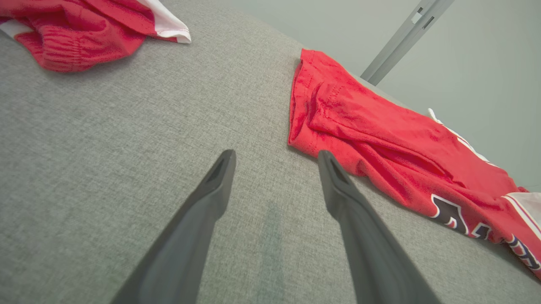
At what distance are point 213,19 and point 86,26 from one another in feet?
0.509

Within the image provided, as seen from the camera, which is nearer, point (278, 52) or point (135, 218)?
point (135, 218)

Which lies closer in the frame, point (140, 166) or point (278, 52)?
point (140, 166)

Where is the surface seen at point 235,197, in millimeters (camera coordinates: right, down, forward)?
(-21, 31, 124)

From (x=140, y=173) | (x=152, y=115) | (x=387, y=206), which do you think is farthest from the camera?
(x=387, y=206)

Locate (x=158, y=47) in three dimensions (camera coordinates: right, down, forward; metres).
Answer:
(-0.095, -0.083, 0.173)

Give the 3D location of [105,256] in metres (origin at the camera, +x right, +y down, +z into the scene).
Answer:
(-0.073, 0.048, 0.088)

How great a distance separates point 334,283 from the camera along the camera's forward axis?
118 millimetres

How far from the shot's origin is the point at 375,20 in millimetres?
549

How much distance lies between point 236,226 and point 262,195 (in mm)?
25

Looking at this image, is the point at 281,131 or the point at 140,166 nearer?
the point at 140,166

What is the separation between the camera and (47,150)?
0.099 meters

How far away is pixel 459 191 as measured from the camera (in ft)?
0.623

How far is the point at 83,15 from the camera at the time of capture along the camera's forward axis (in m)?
0.119

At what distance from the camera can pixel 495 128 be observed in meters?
0.664

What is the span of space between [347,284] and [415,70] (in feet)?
2.295

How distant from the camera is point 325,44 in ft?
2.050

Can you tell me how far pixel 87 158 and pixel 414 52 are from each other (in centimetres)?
74.5

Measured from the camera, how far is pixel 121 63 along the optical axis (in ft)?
0.484

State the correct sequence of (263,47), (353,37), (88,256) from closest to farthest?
(88,256) < (263,47) < (353,37)

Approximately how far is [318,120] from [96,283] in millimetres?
165

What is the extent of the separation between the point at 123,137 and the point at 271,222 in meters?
0.099

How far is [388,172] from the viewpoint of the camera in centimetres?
17.4
